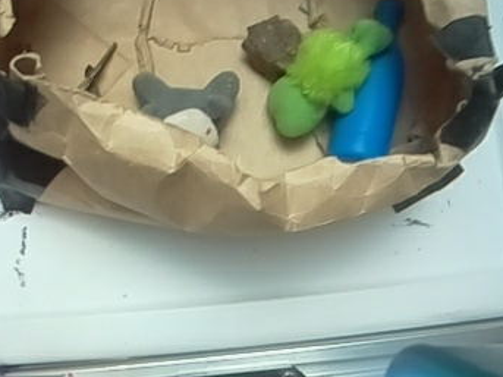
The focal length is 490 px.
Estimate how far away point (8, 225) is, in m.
0.292
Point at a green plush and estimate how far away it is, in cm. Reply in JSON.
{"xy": [321, 75], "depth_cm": 25.5}
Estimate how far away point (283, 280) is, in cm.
29.0
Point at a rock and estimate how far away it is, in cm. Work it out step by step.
Pixel: (272, 41)
Endpoints: (253, 68), (288, 19)
Apparent span = sqrt((288 - 253)^2 + (68 - 19)^2) = 60 px
Physical span ≈ 3.4 cm
Distance = focal length * physical span / apparent span = 490 * 3.4 / 60 = 27.8 cm
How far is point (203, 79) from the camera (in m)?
0.301
